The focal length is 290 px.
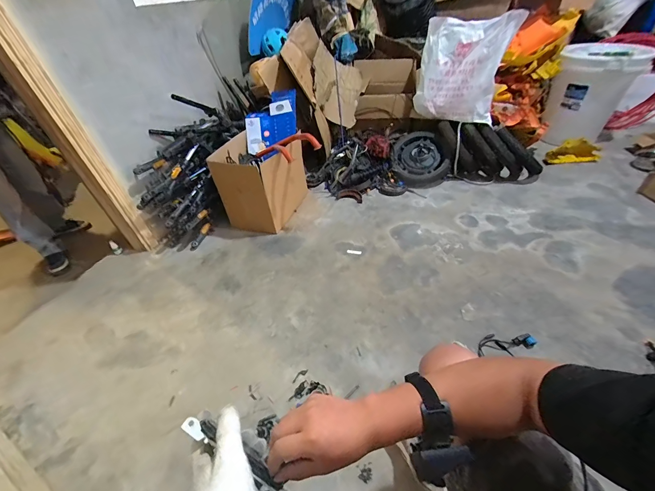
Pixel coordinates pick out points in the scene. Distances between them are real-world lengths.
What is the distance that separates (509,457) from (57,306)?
1627 mm

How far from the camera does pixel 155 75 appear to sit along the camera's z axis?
4.440 feet

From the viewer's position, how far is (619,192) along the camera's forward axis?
150.6 centimetres

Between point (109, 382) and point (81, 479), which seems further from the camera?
point (109, 382)

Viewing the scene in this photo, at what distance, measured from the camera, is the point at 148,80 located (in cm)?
132.9

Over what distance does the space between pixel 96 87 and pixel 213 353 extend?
1.152 m

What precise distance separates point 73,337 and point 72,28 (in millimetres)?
1153

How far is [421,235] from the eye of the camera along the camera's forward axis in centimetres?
144.3

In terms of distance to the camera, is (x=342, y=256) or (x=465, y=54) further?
(x=465, y=54)

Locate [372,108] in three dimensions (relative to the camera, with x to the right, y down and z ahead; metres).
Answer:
(0.295, -0.906, 1.893)

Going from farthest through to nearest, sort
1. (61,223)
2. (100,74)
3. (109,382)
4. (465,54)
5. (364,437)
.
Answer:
(61,223) > (465,54) > (100,74) > (109,382) > (364,437)

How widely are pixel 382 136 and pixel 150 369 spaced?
1.690 meters

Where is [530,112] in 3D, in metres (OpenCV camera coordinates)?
(1.261, -0.827, 1.780)

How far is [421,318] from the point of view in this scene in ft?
3.532

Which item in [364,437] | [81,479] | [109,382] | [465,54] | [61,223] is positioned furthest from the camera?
[61,223]

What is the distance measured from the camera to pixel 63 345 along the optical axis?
1.099 m

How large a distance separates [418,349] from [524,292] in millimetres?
490

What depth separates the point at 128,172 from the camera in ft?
4.271

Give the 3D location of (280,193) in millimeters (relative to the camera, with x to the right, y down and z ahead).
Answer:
(-233, -262, 1437)

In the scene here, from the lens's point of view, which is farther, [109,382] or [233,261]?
[233,261]

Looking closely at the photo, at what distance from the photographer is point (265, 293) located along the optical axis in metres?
1.222

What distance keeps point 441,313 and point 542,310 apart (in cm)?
36.1

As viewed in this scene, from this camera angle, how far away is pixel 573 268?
1199 mm
